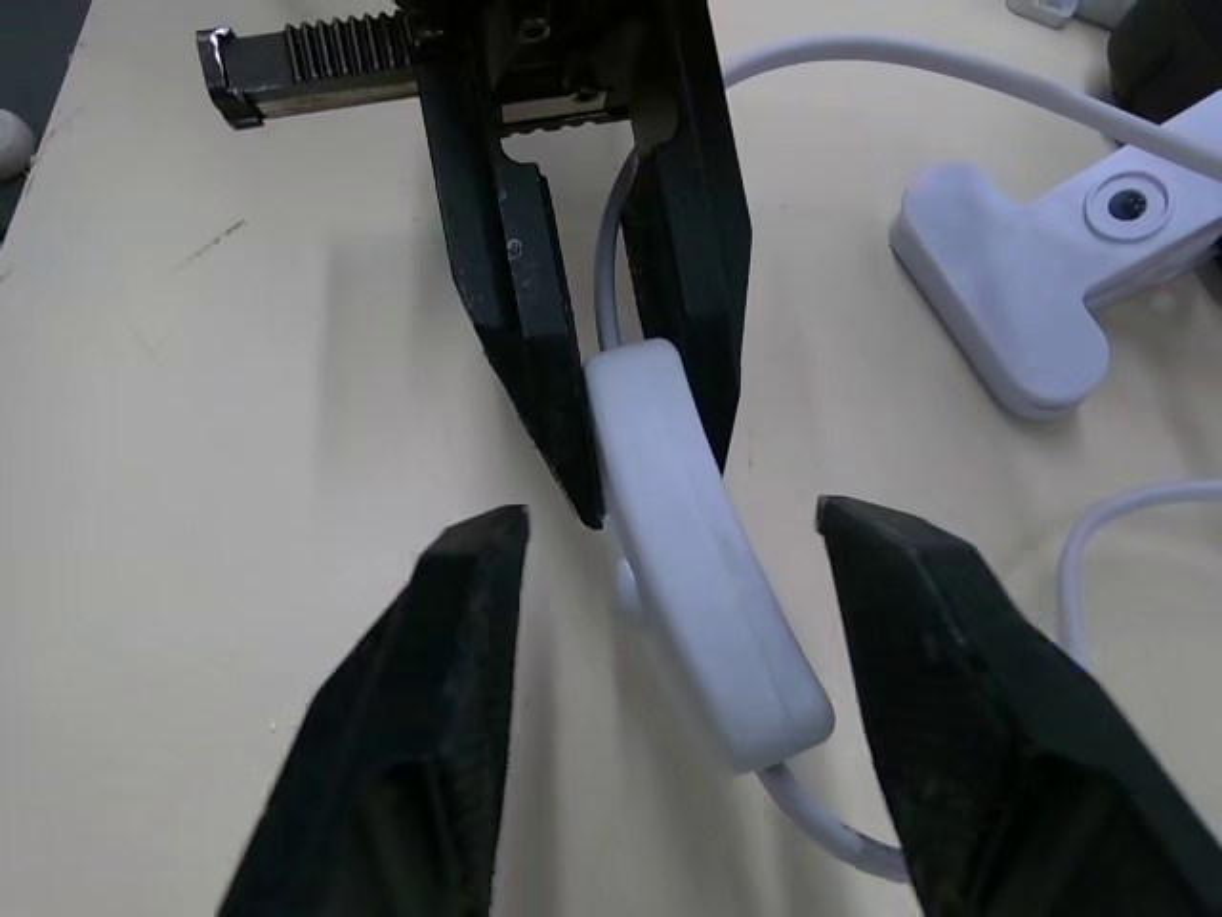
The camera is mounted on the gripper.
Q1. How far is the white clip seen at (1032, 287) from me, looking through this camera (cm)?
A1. From the viewpoint of this photo, the white clip seen at (1032, 287) is 19.4cm away.

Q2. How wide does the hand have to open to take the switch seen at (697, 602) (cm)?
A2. The physical width of the switch seen at (697, 602) comes out to 1.8cm.

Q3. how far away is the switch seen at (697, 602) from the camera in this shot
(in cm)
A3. The distance between the lens and the switch seen at (697, 602) is 8.6cm.

